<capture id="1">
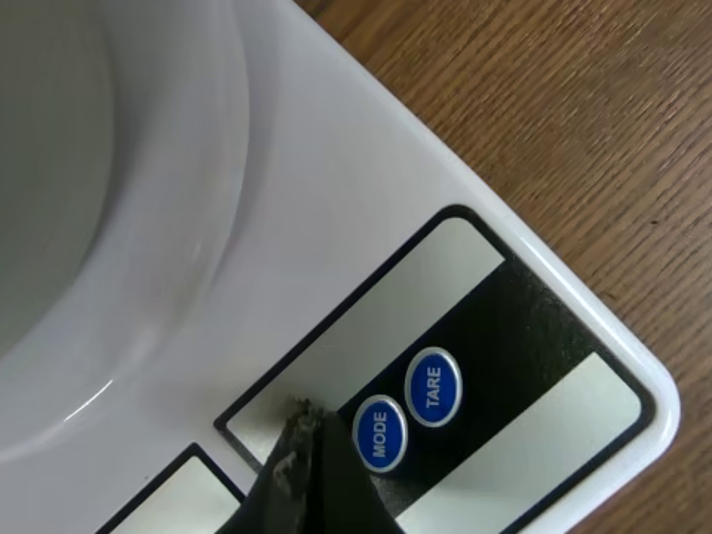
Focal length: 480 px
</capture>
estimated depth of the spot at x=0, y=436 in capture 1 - 3.6 in
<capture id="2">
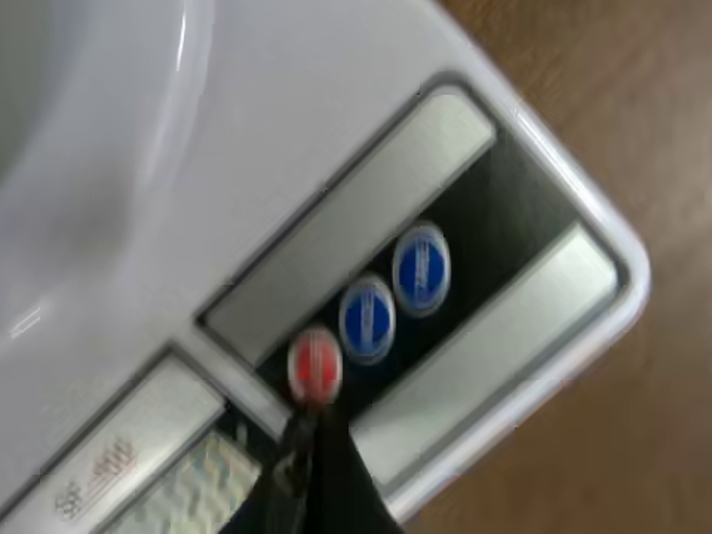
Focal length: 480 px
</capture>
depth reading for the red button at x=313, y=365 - 3.8 in
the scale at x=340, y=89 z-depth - 3.4 in
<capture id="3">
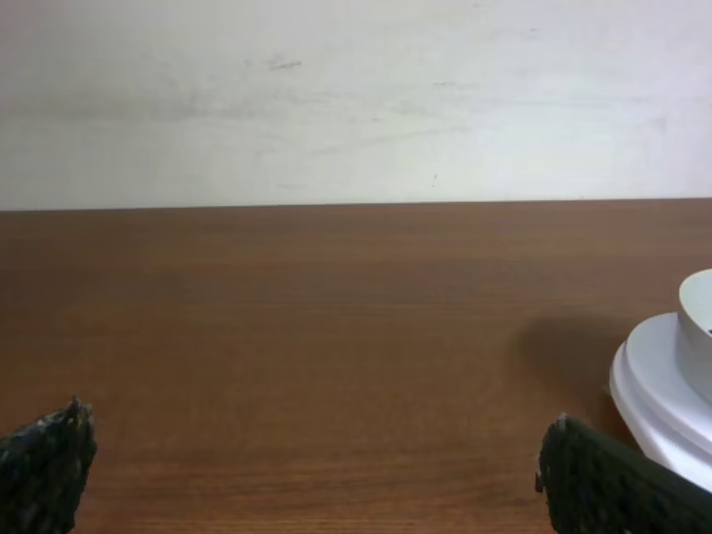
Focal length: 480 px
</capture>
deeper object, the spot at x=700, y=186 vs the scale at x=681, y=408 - The spot at x=700, y=186
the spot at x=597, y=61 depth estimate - 22.0 in
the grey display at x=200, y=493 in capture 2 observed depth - 3.9 in
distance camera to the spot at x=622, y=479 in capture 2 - 4.6 in
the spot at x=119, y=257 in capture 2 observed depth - 3.5 in
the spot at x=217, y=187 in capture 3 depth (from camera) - 23.9 in
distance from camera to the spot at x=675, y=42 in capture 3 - 21.9 in
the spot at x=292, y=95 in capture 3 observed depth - 22.0 in
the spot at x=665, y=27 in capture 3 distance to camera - 21.5 in
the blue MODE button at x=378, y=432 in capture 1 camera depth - 3.8 in
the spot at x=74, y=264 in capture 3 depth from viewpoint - 19.0 in
